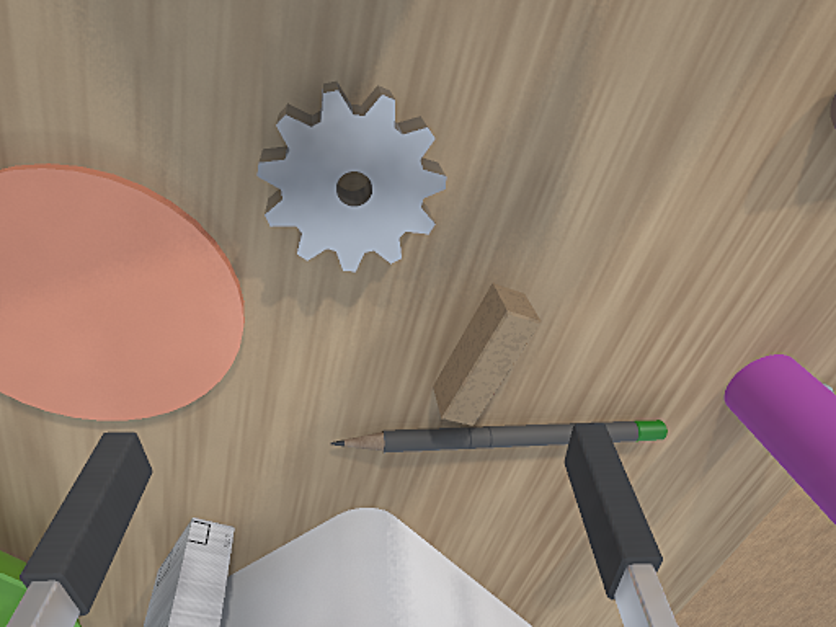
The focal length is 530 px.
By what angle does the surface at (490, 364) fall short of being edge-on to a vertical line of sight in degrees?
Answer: 90
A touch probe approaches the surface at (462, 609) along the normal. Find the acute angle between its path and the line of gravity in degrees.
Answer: 90
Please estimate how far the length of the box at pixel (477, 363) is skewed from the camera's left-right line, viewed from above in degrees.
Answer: 66
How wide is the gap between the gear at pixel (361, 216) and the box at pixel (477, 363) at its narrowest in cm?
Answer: 3.6
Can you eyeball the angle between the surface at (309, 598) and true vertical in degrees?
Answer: 0
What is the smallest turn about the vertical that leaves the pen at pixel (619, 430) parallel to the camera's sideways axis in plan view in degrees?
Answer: 6
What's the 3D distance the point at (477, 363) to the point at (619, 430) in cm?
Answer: 9.1
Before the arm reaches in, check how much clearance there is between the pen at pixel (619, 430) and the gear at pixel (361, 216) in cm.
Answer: 8.1
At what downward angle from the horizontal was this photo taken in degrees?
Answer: 55
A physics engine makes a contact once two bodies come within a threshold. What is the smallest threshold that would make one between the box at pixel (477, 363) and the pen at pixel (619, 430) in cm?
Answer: 1.7
